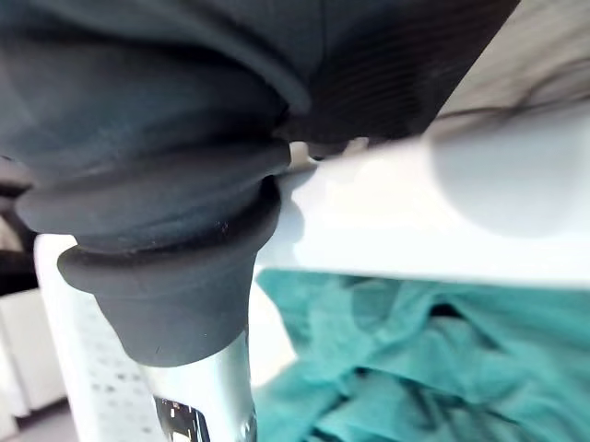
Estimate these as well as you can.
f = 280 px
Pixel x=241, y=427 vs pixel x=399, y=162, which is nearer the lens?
Looking at pixel x=241, y=427 and pixel x=399, y=162, the camera sits closer to pixel x=399, y=162.
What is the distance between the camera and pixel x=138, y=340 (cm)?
From where the picture was taken, pixel x=138, y=340 is about 7.7 cm away.
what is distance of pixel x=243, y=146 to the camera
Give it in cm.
The distance between the lens and pixel x=243, y=146 is 5.7 cm.
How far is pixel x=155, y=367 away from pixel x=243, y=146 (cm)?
The actual distance between pixel x=155, y=367 and pixel x=243, y=146 is close to 6.9 cm.
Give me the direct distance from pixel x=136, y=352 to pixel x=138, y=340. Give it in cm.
The vector from pixel x=136, y=352 to pixel x=138, y=340 has a length of 0.6 cm.
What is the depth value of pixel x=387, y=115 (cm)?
Pixel x=387, y=115 is at a depth of 9.2 cm.
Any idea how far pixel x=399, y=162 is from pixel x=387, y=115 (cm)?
The 3D distance between pixel x=399, y=162 and pixel x=387, y=115 comes to 3.3 cm.
